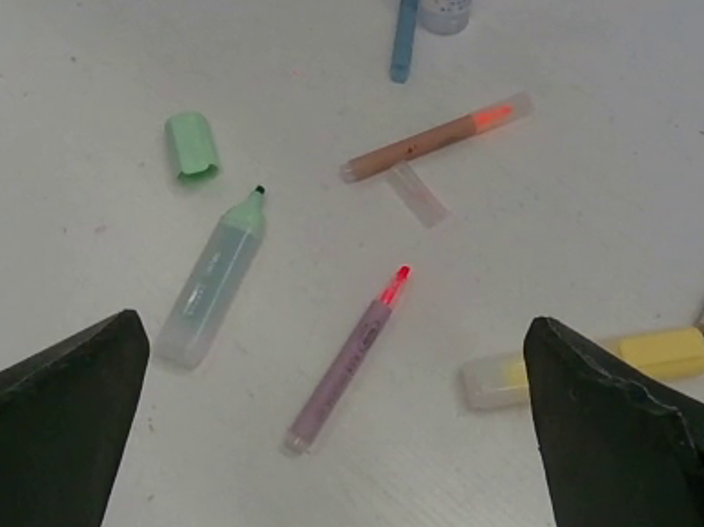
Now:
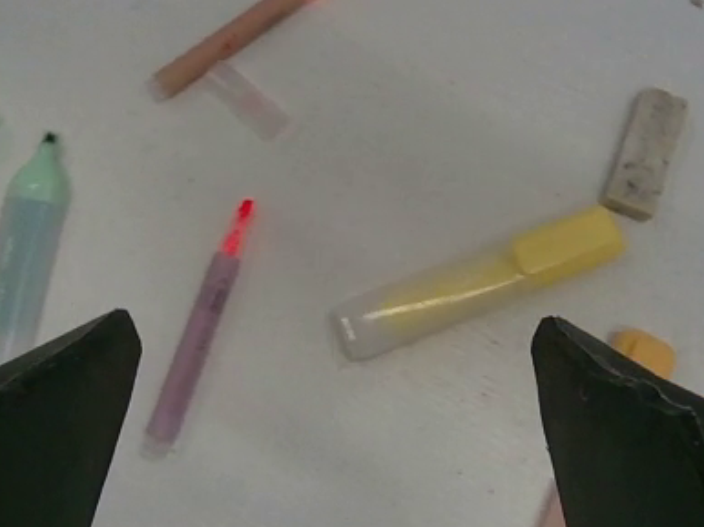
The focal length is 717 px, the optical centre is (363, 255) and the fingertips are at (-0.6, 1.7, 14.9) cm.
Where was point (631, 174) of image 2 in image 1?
out of view
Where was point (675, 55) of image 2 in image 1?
out of view
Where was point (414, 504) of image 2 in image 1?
out of view
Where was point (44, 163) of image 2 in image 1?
[252, 206]
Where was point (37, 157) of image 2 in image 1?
[247, 201]
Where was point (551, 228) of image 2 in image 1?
[653, 335]
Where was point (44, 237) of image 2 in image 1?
[241, 260]
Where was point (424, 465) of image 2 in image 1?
[519, 512]
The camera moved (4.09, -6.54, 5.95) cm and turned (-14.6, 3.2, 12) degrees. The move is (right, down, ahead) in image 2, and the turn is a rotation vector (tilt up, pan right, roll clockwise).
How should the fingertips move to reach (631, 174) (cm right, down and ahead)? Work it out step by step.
Same point in image 1: out of view, so can't triangulate
Depth by eye ≈ 29.0 cm
Right of the camera = (x - centre x) · depth / focal length = (631 - 363) · 29.0 / 717 = 10.8 cm
Down from the camera = (y - centre y) · depth / focal length = (174 - 255) · 29.0 / 717 = -3.3 cm
Offset = (right, down, depth) - fingertips = (10.8, -3.3, 29.0) - (-0.6, 1.7, 14.9) = (11.4, -5.0, 14.1) cm
Between the fingers? no
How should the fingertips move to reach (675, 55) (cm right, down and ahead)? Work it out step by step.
Same point in image 1: out of view, so can't triangulate
Depth by eye ≈ 31.4 cm
Right of the camera = (x - centre x) · depth / focal length = (675 - 363) · 31.4 / 717 = 13.7 cm
Down from the camera = (y - centre y) · depth / focal length = (55 - 255) · 31.4 / 717 = -8.8 cm
Offset = (right, down, depth) - fingertips = (13.7, -8.8, 31.4) - (-0.6, 1.7, 14.9) = (14.3, -10.5, 16.5) cm
Between the fingers? no
